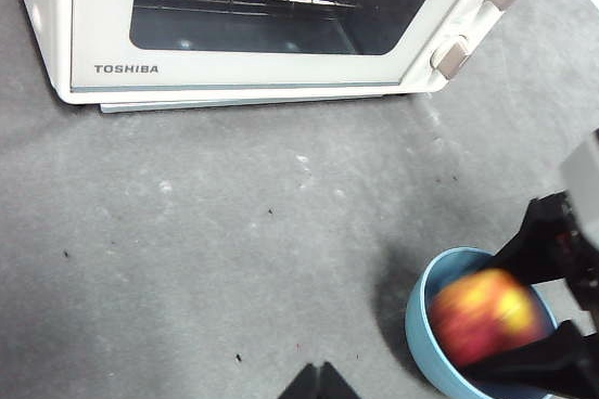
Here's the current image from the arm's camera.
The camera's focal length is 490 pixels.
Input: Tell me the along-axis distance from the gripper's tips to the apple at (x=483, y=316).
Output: It's 7.7 in.
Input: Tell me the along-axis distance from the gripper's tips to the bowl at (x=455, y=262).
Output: It's 9.4 in.
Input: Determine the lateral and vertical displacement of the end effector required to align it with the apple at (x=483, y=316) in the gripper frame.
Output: It's 4.3 in right and 3.3 in down in the gripper's frame.
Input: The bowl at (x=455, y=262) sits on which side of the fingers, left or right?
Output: Confirmed: right.
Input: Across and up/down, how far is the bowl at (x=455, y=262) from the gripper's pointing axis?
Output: To line the gripper up with the bowl at (x=455, y=262) in its own frame, it should move 4.0 in right and 2.4 in down.
